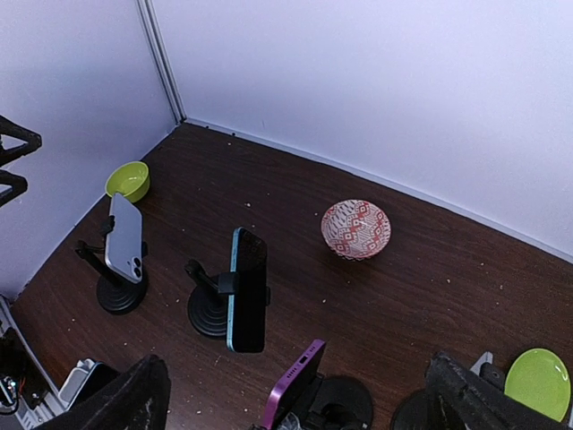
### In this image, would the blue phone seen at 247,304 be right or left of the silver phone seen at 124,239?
right

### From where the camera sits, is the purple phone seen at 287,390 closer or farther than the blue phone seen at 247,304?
closer

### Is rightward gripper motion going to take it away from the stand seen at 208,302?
Yes

